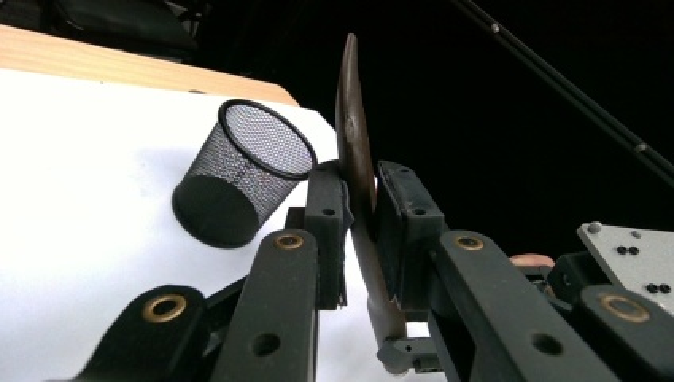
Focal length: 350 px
* **viewer distance to the spot at (23, 81) (mm):** 284
* **lens-to-spot at (488, 263) distance (mm):** 66
* **the spot at (127, 50) camera depth (mm):** 916
* **the spot at (151, 110) → the spot at (127, 50) length (mm):** 723
* **measured distance the spot at (54, 185) to the spot at (23, 81) (mm):** 114
* **camera depth of the spot at (127, 126) (mm):** 325
